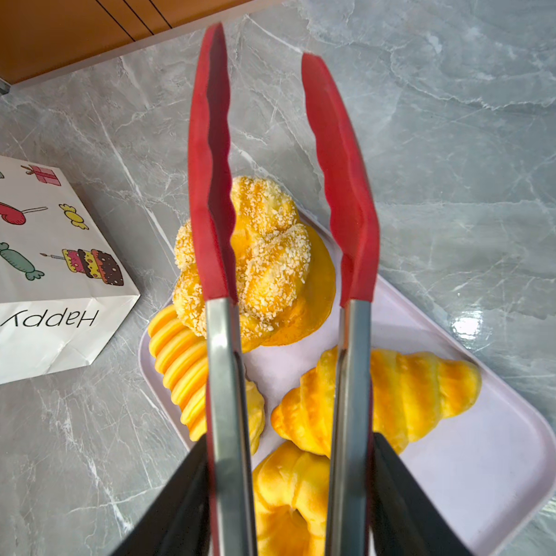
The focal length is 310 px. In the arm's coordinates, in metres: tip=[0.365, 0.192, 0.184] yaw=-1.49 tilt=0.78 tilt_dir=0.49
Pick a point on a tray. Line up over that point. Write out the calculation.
Tray: pixel (483, 458)
Where the gripper would land: (372, 390)
Offset right in the image ≈ 0.072 m
Offset up in the image ≈ -0.037 m
Image right, in the arm's axes = (cos(yaw), sin(yaw)) = (cos(-1.49), sin(-1.49)) = (0.081, -0.997)
Image up, in the arm's axes = (-sin(yaw), cos(yaw)) = (0.997, 0.081)
Move = offset right × image right + offset up × image up = 0.072 × (0.081, -0.997) + (-0.037) × (0.997, 0.081) = (-0.031, -0.075) m
New position = tip + move = (0.365, 0.192) + (-0.031, -0.075) = (0.334, 0.117) m
Length of the move = √((-0.031)² + (-0.075)²) = 0.081 m
Already lined up (within 0.02 m)? 0.081 ≥ 0.02, so no
